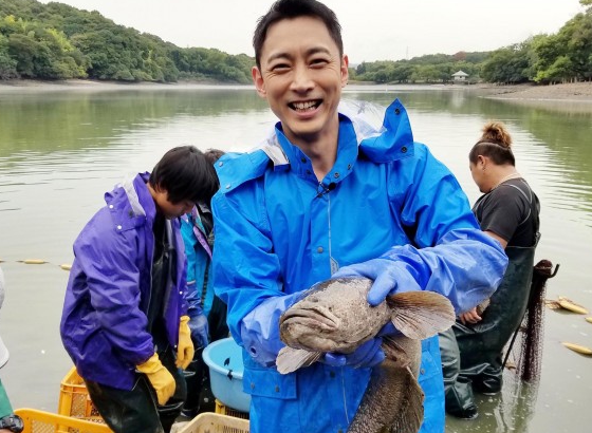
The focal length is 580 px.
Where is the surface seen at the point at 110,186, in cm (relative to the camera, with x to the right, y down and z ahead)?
(-476, -77, 1483)

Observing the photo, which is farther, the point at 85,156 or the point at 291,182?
the point at 85,156

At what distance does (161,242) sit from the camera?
3.76 metres

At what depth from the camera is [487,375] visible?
517 centimetres

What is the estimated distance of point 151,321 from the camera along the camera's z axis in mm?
3856

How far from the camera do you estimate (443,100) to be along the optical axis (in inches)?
2563

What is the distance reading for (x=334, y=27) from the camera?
2.21 m

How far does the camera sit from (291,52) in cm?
211

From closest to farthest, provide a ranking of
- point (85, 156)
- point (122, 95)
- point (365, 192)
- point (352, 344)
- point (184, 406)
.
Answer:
point (352, 344), point (365, 192), point (184, 406), point (85, 156), point (122, 95)

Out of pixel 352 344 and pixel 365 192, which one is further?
pixel 365 192

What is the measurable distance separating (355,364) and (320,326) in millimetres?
268

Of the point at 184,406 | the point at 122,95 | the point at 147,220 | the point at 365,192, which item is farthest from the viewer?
the point at 122,95

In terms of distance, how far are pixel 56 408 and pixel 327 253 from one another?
3.96 meters

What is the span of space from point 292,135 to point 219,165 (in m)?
0.34

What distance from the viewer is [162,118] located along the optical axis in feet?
119

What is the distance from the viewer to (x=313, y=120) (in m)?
2.12

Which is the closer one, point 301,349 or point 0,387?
point 301,349

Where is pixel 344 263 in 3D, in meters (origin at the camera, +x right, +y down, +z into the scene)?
(0.17, 0.17, 2.08)

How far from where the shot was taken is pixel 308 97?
2.12 m

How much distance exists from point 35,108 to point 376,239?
45.0 m

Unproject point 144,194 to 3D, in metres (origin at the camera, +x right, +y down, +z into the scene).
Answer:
(-0.93, -0.13, 3.56)

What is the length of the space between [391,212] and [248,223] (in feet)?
1.74

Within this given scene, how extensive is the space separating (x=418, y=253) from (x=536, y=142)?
80.1ft
